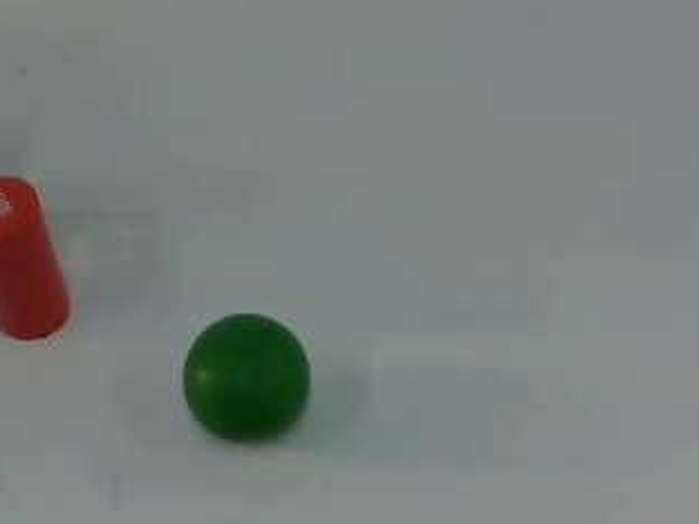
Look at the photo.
* **the surface at (677, 52) ↔ the surface at (54, 182) distance:** 274 millimetres
* **measured depth of the surface at (124, 207):** 552 millimetres
* **true distance the surface at (133, 386) to the surface at (124, 207):** 93 millimetres
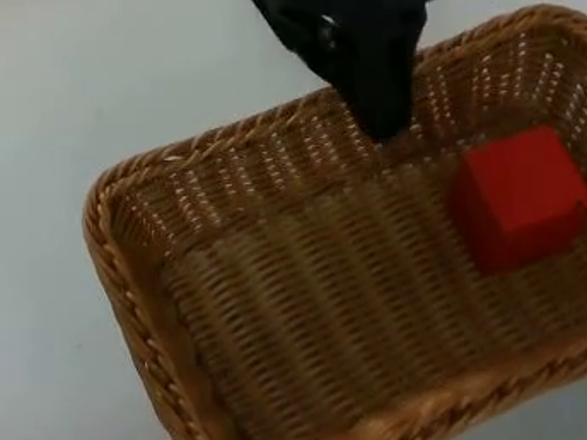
* **the whole basket near (263, 350) ↔ the cube near (523, 198) distance:** 148 millimetres
* **measured depth of the whole basket near (263, 350):** 525 millimetres
* **true distance the surface at (195, 208) to the surface at (48, 273):** 90 millimetres
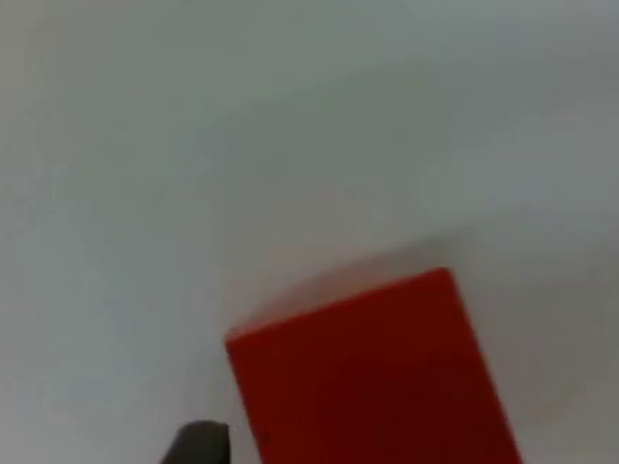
* **the cube near (377, 412) ↔ the surface at (584, 453) distance:** 86 millimetres
* **measured depth of the cube near (377, 412):** 173 millimetres
* **true distance the surface at (616, 300) to the surface at (142, 409):** 131 millimetres
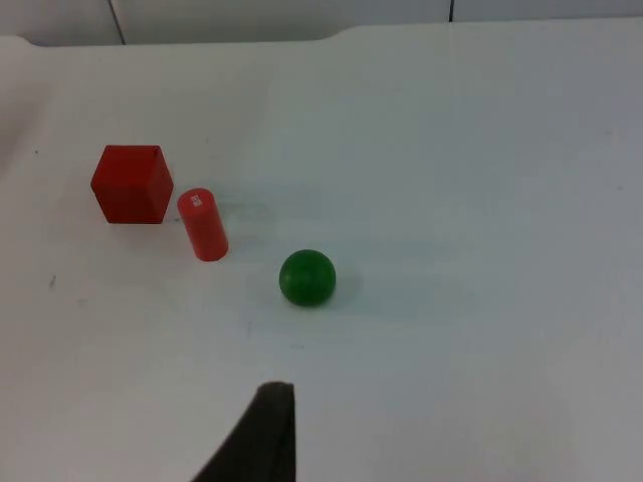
* **the cube near (132, 183) ↔ the surface at (560, 25) distance:** 515 millimetres
* **measured depth of the cube near (132, 183):** 505 millimetres
* **true distance the ball near (306, 278) to the cylinder near (203, 224):** 95 millimetres
